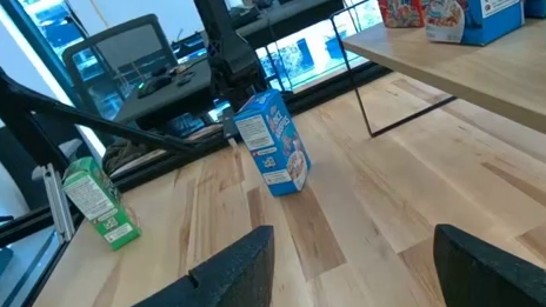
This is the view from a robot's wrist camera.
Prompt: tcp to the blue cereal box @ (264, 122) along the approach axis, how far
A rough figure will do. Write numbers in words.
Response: Three hundred fifty-six millimetres.

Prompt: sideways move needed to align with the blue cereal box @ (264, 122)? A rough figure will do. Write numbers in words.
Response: Eighty-two millimetres to the left.

